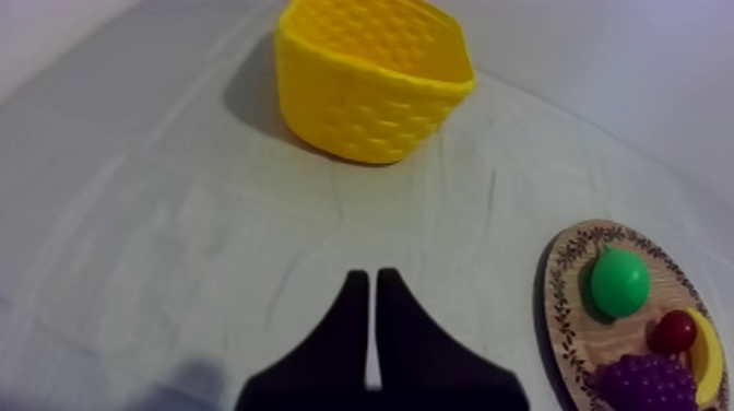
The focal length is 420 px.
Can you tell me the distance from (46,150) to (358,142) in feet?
1.04

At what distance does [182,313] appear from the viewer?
0.28m

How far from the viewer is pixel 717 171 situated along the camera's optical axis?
664 mm

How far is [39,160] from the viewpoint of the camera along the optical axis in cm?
31.7

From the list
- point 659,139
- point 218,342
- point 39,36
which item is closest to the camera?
point 218,342

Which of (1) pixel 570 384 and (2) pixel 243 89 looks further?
(2) pixel 243 89

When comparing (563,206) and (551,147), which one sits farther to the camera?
(551,147)

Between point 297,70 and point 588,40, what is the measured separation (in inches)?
19.87

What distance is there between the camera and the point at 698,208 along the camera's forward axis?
624mm

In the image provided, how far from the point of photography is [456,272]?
37.6 centimetres

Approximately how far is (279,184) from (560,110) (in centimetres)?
52.3

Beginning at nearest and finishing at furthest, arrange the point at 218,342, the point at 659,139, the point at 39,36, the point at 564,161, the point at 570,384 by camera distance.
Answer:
the point at 218,342 < the point at 570,384 < the point at 39,36 < the point at 564,161 < the point at 659,139

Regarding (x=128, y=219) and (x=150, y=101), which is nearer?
(x=128, y=219)

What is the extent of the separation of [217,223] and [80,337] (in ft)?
0.49

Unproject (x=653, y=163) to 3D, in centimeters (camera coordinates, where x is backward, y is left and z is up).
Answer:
(-67.0, -55.0, 8.7)

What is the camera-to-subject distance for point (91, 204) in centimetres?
31.0

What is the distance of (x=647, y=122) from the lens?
2.122 ft

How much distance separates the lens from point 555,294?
376mm

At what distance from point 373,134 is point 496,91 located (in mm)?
350

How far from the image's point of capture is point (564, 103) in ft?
2.18

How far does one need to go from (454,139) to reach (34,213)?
47.5 cm

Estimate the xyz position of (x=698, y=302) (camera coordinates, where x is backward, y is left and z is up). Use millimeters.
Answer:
(-426, -444, -125)

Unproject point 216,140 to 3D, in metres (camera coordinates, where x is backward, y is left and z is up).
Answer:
(-0.404, 0.150, 0.069)
